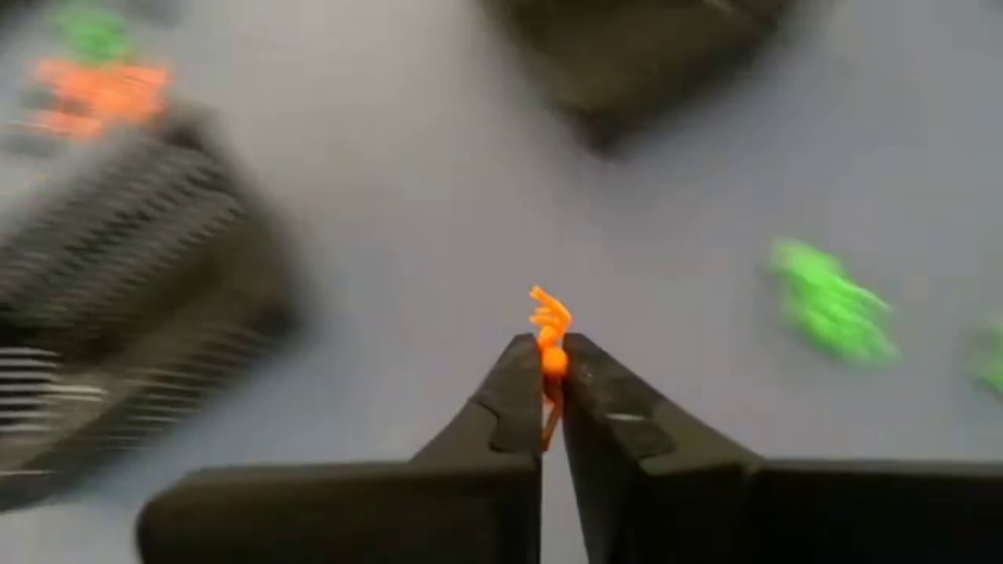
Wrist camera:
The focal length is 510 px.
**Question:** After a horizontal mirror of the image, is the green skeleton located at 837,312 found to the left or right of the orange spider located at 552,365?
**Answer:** left

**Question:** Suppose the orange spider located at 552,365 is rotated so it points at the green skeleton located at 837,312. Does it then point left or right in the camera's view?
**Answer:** right

